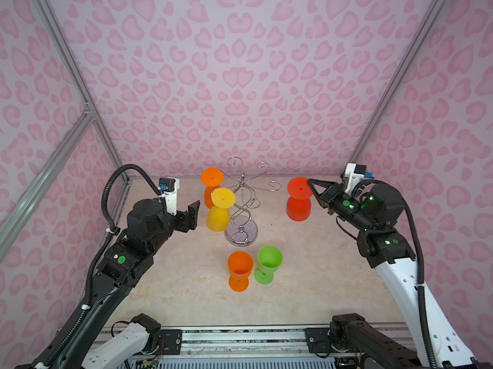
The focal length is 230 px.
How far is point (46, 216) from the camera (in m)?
0.74
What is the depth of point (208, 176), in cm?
77.4
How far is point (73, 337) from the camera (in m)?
0.39
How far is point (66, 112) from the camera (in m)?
0.83
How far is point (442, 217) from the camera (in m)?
0.73
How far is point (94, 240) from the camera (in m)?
1.00
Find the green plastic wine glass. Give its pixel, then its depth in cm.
(270, 258), 82.4 cm
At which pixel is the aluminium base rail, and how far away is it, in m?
(202, 348), 0.739 m
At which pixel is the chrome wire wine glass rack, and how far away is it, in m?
(241, 229), 0.995 m
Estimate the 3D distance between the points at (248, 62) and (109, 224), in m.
0.73
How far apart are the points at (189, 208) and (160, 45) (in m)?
0.62
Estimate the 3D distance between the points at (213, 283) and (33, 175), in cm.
68.7
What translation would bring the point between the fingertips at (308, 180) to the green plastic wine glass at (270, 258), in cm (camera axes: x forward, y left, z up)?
15.9, 7.7, -26.7
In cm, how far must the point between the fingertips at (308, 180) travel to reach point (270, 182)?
12.2
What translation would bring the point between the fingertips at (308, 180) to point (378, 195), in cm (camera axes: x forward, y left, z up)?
-17.8, -8.3, -4.3
